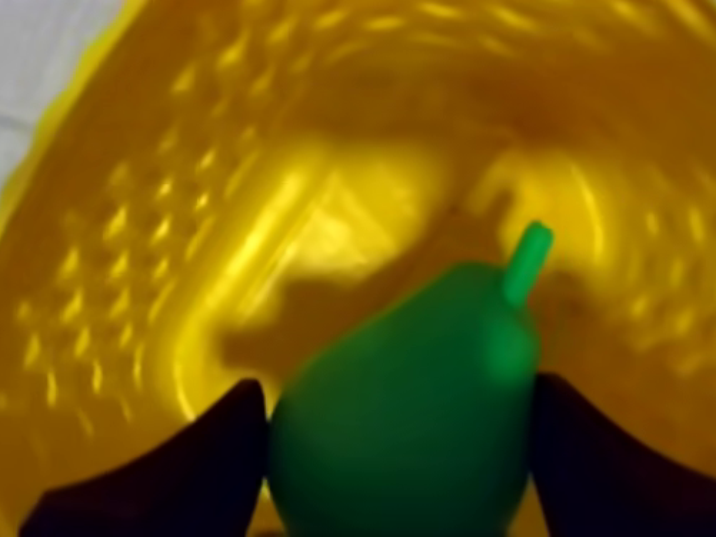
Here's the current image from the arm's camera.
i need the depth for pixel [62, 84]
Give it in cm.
20.6 centimetres
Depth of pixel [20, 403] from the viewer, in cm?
13.3 centimetres
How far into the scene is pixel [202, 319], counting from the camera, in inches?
7.8 inches
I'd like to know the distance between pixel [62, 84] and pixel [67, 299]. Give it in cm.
11.7 centimetres
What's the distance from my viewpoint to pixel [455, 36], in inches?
6.8 inches
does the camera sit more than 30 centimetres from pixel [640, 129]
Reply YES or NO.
NO
